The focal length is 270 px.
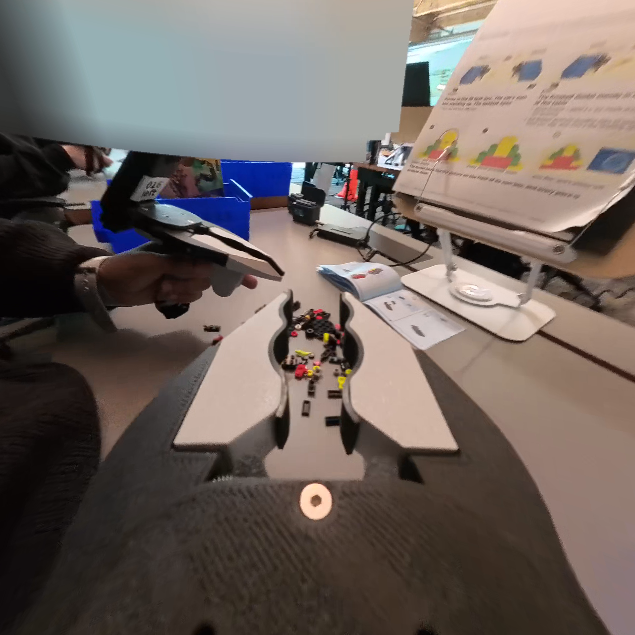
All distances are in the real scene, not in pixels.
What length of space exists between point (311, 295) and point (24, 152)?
96.2 cm

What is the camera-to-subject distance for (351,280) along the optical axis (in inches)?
17.69

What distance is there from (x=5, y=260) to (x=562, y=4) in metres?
0.69

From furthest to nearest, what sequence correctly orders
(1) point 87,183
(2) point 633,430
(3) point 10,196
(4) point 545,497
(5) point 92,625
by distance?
(1) point 87,183 > (3) point 10,196 > (2) point 633,430 > (4) point 545,497 > (5) point 92,625

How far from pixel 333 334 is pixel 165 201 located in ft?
1.33

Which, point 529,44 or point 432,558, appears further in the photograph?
point 529,44

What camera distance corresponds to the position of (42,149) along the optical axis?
0.78 m

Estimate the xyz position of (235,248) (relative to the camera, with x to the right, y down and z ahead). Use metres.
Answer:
(-0.095, -0.081, 0.310)

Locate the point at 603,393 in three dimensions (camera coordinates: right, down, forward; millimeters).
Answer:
(340, 91, 316)

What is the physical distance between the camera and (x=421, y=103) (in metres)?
1.68

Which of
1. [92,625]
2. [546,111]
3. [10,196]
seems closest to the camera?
[92,625]

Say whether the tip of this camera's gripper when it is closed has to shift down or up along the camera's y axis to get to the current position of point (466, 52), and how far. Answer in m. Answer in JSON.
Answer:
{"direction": "up", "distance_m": 0.388}

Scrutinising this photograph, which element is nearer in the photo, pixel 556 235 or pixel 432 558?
pixel 432 558

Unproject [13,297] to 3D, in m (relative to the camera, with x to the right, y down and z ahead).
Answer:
(-0.300, -0.020, 0.263)

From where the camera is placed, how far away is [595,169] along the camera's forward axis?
0.29 meters

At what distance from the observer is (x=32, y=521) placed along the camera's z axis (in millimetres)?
160

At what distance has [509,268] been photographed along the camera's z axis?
1.92m

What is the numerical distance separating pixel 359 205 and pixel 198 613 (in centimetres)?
298.5

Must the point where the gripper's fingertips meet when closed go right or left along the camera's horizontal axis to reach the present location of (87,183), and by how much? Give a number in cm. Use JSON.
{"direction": "left", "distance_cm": 75.3}

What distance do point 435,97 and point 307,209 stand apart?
13.165 ft

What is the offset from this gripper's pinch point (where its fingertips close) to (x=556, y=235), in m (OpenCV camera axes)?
(0.276, -0.081, 0.155)

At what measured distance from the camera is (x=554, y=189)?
312 mm

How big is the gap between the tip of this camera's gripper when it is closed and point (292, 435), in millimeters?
157

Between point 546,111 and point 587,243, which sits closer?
point 587,243

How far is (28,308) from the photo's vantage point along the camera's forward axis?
274 mm

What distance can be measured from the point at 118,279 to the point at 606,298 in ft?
9.99

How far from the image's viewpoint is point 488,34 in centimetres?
38.6
